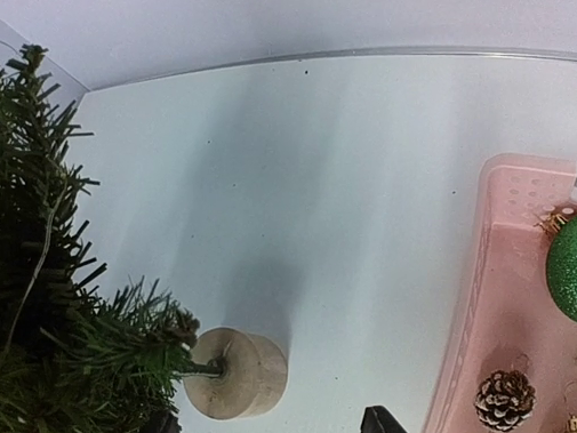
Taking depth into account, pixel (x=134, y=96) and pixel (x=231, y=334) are 46 cm apart.
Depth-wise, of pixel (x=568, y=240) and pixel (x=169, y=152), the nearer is pixel (x=568, y=240).
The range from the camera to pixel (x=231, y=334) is 30 cm.
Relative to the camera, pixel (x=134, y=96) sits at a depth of 59 cm.
